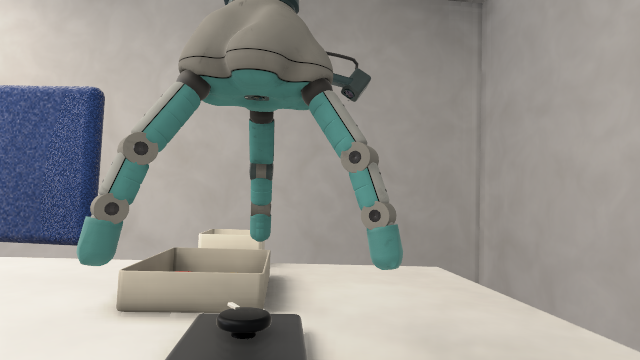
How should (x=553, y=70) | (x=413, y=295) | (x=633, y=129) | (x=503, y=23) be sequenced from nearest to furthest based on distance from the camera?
(x=413, y=295)
(x=633, y=129)
(x=553, y=70)
(x=503, y=23)

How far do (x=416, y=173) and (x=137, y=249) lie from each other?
8.938 feet

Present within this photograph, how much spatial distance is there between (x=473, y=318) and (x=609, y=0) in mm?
2827

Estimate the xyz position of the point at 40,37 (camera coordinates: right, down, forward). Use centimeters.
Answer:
(-256.7, -130.9, 355.7)

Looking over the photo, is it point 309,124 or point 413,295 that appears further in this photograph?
point 309,124

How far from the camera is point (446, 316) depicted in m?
0.45

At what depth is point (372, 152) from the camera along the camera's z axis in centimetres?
26.4

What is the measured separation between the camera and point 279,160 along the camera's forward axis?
3.70 m

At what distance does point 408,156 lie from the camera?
3.82 m

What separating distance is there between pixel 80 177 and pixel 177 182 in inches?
102.50

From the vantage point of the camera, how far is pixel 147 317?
40.7 centimetres

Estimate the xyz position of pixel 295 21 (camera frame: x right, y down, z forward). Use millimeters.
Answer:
(-17, -112, 273)

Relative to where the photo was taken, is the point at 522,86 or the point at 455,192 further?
the point at 455,192

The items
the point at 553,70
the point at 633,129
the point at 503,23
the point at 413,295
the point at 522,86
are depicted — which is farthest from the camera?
the point at 503,23

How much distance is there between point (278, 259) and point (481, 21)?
315.5 centimetres

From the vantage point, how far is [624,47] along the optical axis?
2.27 m

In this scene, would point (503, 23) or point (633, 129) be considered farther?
point (503, 23)

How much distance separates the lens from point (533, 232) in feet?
9.91

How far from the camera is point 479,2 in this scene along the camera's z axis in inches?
156.38

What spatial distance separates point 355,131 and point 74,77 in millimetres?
4115

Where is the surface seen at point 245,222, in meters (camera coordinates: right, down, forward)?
(-0.700, 0.399, 3.638)

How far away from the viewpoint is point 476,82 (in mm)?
3934

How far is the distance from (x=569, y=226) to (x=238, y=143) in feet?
9.07
